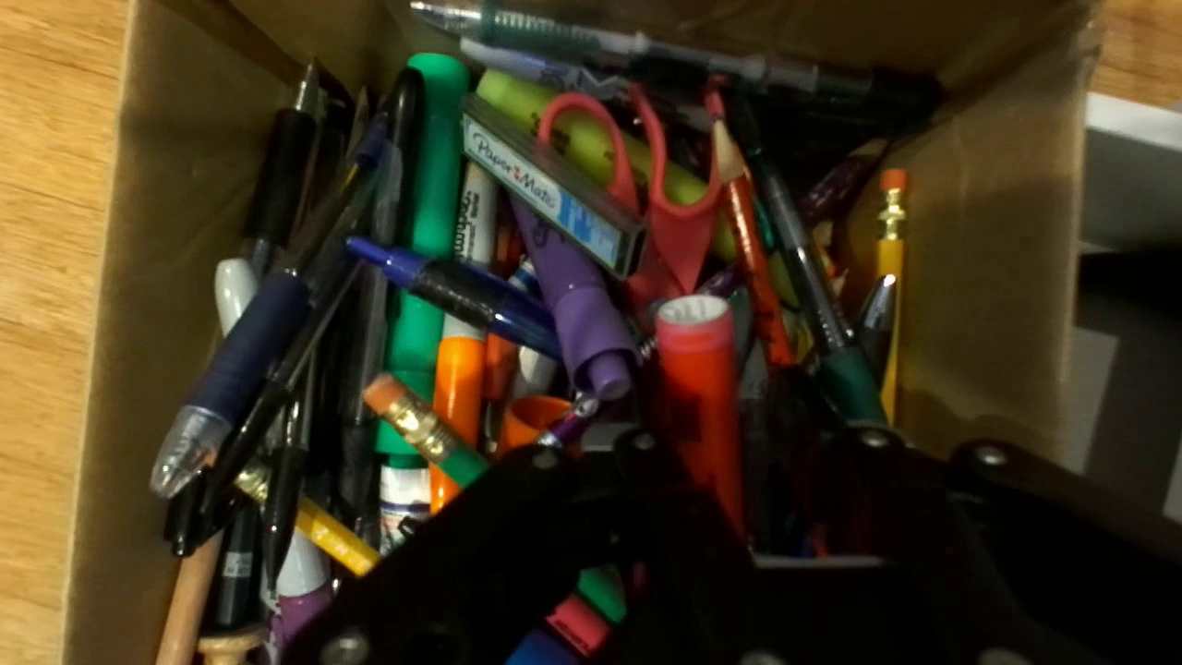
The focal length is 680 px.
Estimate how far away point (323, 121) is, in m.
0.200
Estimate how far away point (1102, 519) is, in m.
0.101
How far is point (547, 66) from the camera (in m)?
0.183
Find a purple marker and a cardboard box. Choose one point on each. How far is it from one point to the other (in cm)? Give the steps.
Purple marker: at (597, 343), depth ≈ 16.9 cm
Cardboard box: at (1007, 49), depth ≈ 16.0 cm
Gap across the image ≈ 11.9 cm
Depth gap = 16.9 − 16.0 = 0.9 cm
Distance = √(gap across the image² + depth gap²) = √(11.9² + 0.9²) = 11.9 cm
